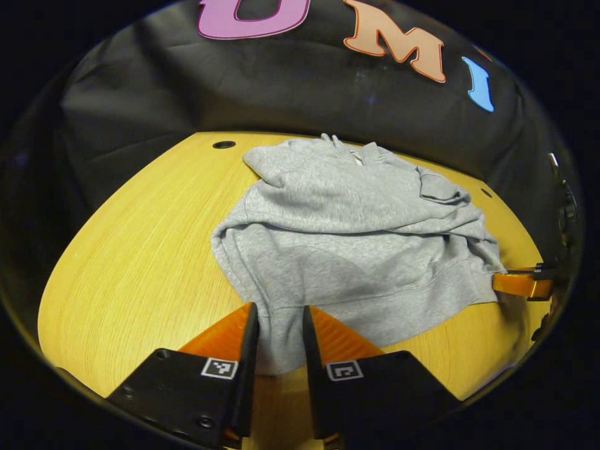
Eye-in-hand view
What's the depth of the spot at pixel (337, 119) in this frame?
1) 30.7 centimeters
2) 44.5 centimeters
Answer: 2
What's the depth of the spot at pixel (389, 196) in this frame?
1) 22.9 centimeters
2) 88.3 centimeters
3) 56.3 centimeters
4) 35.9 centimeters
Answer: 1
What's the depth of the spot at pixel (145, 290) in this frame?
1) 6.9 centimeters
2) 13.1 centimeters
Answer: 2
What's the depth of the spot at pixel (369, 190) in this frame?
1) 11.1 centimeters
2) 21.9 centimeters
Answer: 2
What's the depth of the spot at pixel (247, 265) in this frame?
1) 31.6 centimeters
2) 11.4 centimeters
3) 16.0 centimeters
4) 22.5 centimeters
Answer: 3
